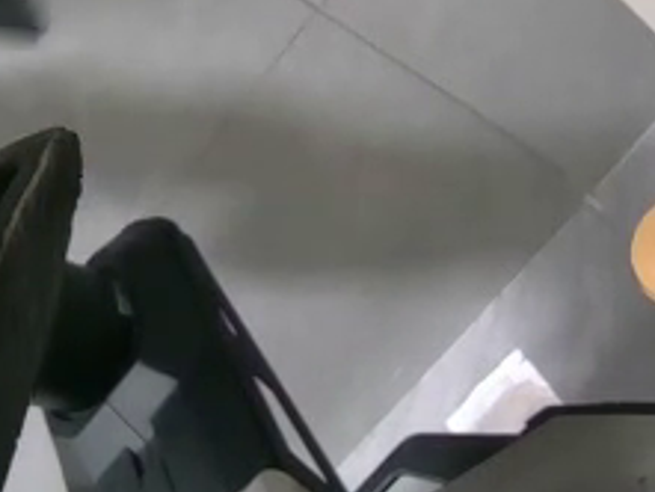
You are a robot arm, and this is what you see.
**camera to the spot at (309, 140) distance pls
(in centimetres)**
about 73.3 cm

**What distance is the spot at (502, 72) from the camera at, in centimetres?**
about 74.7 cm

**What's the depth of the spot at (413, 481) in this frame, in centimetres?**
about 68.6 cm

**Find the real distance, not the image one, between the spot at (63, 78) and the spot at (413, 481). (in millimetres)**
about 361 mm

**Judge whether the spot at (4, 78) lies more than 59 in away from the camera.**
nope

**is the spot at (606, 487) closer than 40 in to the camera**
yep

